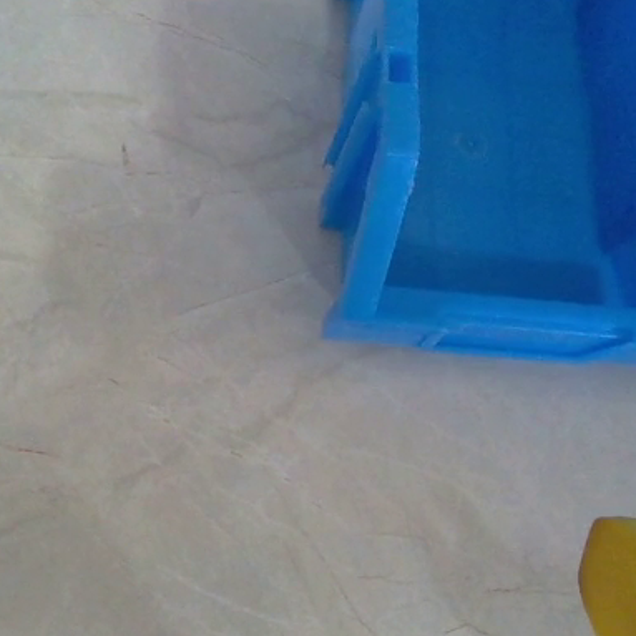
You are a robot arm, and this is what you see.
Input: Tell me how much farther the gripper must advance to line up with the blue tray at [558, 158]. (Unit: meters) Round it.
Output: The blue tray at [558, 158] is 0.26 meters ahead.
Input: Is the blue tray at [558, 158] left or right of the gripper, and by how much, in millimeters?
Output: Around 157 millimeters to the right.
